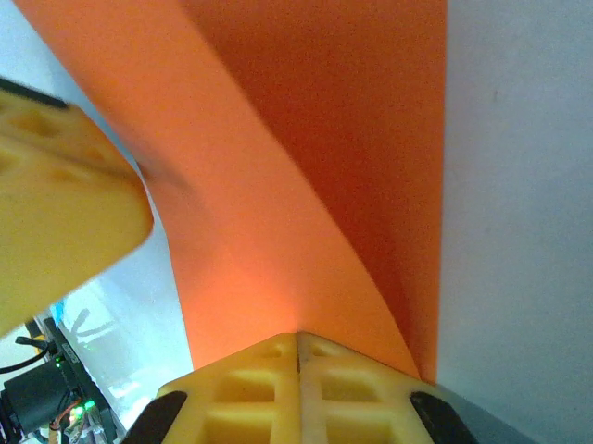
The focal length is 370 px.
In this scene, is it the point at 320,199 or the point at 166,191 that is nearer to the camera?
the point at 320,199

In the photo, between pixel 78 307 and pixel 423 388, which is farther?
pixel 78 307

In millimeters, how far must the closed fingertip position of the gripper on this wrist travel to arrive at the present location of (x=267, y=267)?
23

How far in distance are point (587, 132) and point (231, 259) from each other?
86 millimetres

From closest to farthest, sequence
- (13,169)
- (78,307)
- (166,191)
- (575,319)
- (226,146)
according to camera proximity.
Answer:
(575,319) < (13,169) < (226,146) < (166,191) < (78,307)

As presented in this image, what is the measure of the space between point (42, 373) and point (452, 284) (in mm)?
491

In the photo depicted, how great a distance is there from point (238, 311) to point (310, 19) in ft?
0.274

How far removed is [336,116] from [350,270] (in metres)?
0.031

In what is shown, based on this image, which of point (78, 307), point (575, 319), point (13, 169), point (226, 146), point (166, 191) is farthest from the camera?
point (78, 307)

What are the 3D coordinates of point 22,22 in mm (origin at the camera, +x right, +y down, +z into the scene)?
(-136, -100, 181)

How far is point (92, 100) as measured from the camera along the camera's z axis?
0.469 ft

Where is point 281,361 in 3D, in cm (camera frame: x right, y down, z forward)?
(-0.3, 2.9, 7.5)

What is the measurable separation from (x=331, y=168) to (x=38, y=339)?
1.773ft

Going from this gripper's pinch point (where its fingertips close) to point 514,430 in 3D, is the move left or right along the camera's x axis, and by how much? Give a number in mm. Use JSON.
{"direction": "right", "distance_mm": 35}

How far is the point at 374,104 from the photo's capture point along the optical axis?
0.198ft

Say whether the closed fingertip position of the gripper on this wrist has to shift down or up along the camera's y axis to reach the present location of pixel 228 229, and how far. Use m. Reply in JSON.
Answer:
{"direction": "up", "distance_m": 0.031}

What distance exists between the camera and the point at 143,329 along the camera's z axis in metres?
0.195

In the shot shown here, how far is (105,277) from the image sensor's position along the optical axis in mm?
218

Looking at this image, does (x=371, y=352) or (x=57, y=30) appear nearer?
(x=371, y=352)

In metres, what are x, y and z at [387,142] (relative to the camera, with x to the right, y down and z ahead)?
(0.016, -0.013, 0.061)

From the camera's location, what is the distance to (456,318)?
0.202ft

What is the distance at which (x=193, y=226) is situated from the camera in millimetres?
117

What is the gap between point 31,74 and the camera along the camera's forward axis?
198 millimetres

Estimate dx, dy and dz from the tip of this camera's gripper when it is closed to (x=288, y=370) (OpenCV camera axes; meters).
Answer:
(-0.003, -0.004, -0.023)

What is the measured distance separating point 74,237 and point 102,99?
8.0cm

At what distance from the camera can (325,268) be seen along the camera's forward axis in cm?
8.0

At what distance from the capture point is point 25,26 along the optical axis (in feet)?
0.593
